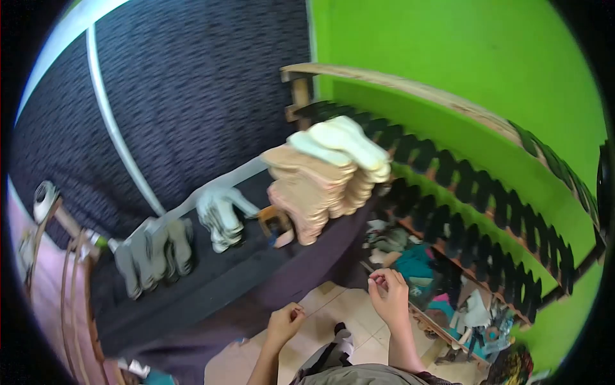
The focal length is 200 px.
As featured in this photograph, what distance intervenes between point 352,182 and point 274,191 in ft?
0.888

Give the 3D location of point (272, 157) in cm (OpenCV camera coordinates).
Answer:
(-11.8, -9.7, 57.7)

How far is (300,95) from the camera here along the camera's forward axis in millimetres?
952

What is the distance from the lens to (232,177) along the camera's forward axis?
93.3 cm

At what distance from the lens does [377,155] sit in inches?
21.34

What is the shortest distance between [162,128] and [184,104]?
140 millimetres

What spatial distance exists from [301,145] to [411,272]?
0.687 metres

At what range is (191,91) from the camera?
0.643 meters

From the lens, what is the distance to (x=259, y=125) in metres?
0.949

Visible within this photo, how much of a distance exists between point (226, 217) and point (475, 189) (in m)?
0.806

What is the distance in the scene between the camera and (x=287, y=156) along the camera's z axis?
0.567 meters

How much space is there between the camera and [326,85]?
1.123m

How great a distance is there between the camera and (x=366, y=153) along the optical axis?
541 millimetres

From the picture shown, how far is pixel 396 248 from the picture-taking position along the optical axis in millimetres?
820

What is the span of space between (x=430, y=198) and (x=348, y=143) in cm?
52.5

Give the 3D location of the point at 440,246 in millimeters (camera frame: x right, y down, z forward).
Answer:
(444, 195, 560)

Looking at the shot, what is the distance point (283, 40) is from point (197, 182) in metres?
0.831

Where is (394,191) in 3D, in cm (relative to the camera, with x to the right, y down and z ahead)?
(36.4, 0.5, 81.9)
